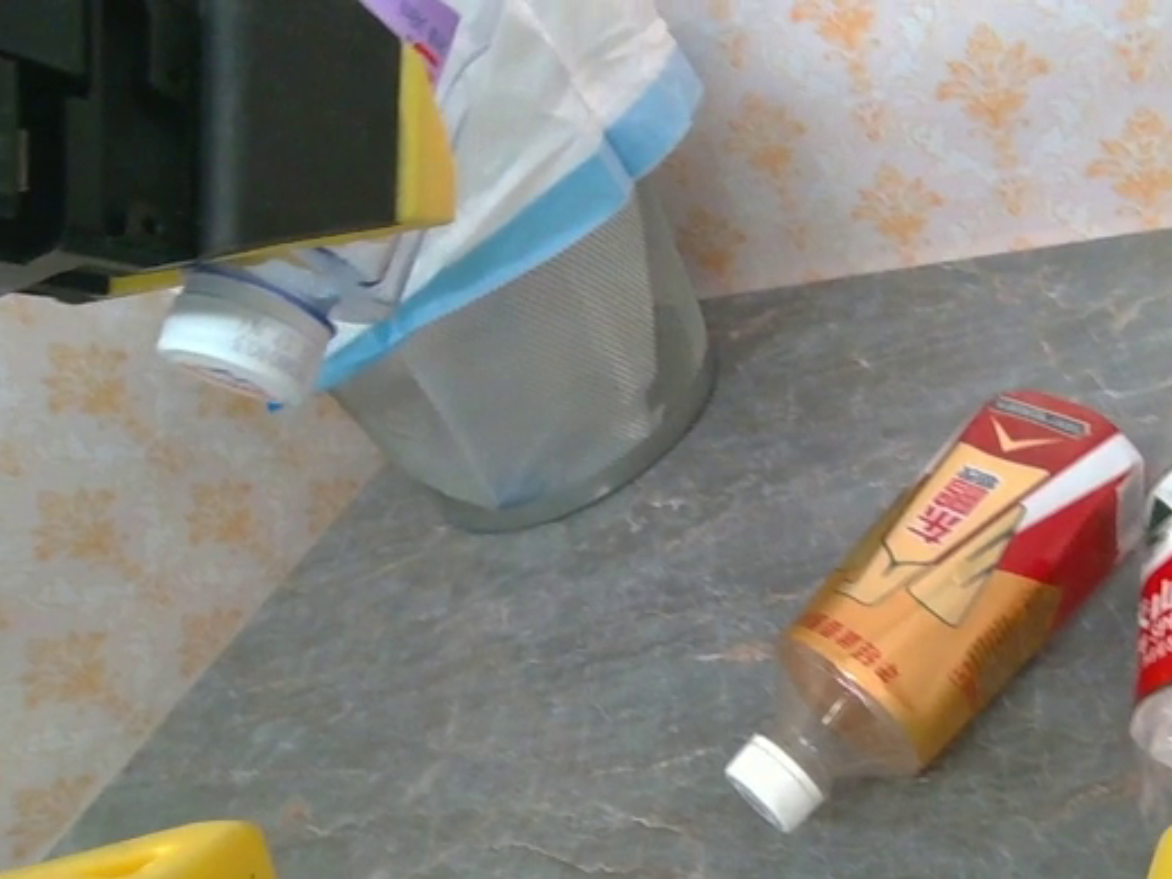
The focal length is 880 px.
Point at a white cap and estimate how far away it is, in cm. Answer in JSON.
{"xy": [767, 776], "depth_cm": 28.1}
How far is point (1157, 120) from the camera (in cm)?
45.8
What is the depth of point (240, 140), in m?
0.148
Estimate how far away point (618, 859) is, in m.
0.335
